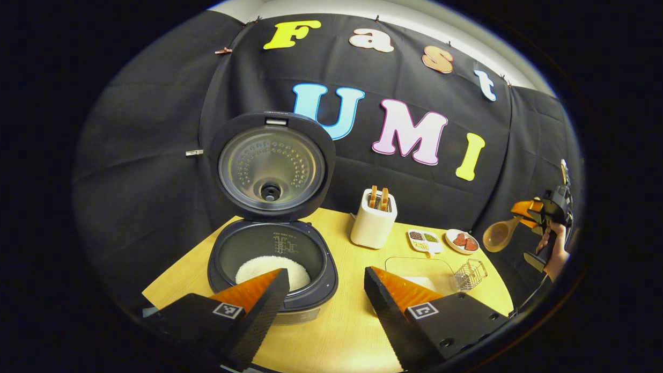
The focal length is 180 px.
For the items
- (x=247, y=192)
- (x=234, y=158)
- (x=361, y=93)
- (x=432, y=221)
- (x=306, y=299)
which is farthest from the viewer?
(x=432, y=221)

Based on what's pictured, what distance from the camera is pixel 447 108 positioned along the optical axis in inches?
25.04

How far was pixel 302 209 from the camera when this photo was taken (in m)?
0.370

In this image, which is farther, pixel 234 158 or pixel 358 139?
pixel 358 139

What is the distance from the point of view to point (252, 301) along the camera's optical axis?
0.075 m

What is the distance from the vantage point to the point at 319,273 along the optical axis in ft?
0.815

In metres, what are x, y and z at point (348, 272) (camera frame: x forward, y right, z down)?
(0.433, 0.050, 0.280)

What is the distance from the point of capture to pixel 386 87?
0.647m

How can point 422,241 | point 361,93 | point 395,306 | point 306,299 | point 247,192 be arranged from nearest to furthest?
point 395,306 → point 306,299 → point 247,192 → point 422,241 → point 361,93

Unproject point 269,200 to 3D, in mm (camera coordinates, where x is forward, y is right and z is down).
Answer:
(338, -130, 34)

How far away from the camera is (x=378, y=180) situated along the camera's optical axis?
2.581ft

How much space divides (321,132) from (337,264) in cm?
41.4

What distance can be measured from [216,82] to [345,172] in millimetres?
931

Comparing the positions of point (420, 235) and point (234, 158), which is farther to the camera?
point (420, 235)

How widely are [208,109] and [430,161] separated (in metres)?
1.199

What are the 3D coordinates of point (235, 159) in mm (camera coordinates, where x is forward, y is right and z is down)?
(273, -173, -57)

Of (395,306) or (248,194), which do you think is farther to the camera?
(248,194)

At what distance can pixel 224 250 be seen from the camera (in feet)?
0.830

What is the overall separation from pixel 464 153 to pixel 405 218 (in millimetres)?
521

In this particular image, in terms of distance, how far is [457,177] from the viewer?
29.01 inches

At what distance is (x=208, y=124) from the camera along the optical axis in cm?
69.4

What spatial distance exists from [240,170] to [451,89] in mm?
1023

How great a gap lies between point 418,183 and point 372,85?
58.0 centimetres
